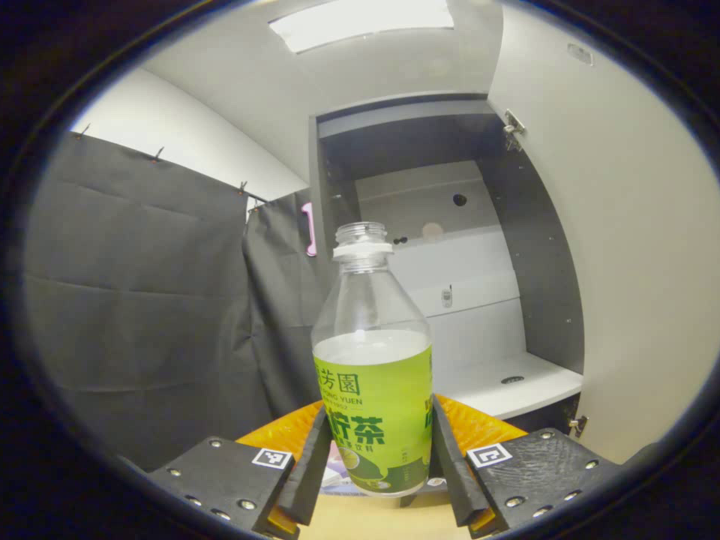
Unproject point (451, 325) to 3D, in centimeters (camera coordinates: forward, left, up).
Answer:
(56.3, -23.2, -16.1)

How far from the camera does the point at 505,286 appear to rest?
21.51 inches

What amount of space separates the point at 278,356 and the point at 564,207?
112.2 cm

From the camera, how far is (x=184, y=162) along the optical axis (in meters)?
1.243

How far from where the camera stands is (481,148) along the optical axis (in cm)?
52.0

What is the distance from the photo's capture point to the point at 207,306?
2.904 feet

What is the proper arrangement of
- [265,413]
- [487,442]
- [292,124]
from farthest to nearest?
[292,124]
[265,413]
[487,442]

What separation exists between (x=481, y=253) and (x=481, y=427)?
57.9cm

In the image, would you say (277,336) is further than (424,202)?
Yes

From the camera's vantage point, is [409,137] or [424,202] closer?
[409,137]

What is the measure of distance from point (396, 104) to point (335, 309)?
0.508 metres

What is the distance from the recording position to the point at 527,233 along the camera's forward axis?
1.389 ft

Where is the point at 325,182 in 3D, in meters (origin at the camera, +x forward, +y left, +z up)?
(0.383, 0.061, 0.169)

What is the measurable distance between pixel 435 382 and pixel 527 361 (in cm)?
23.7

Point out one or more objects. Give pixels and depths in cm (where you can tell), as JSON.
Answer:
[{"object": "cabinet", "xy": [450, 285], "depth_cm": 58.2}, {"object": "book", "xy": [337, 480]}, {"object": "door", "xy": [637, 247]}, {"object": "bottle", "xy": [373, 352], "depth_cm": 9.4}]

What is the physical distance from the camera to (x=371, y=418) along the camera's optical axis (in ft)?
0.291

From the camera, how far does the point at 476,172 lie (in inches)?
24.36

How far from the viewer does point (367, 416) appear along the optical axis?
8.9 centimetres
